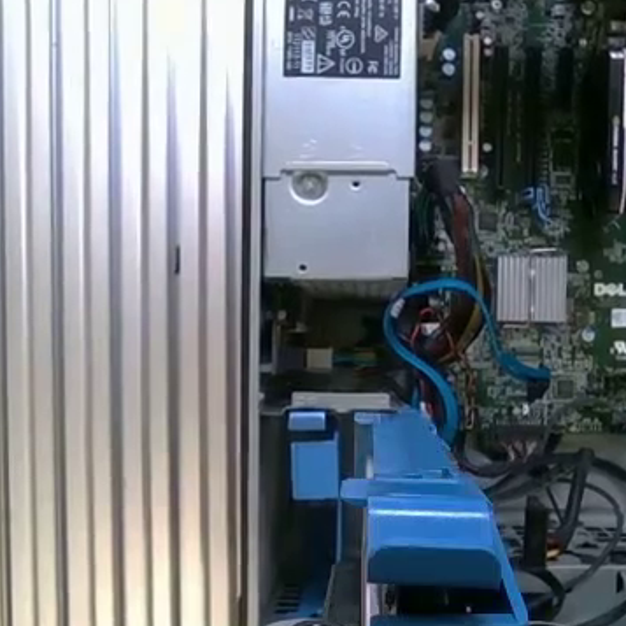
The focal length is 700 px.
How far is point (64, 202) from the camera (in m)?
0.462
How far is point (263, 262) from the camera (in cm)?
30.0
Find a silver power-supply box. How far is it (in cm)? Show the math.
Location: (342, 4)
Endpoints: (264, 116), (415, 119)
Span in the image = √((415 − 264)² + (119 − 116)²) = 151 px
Physical span ≈ 6.4 cm
Depth = focal length × physical span ÷ span in the image = 700 × 6.4 ÷ 151 = 29.7 cm
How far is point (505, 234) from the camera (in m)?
0.439
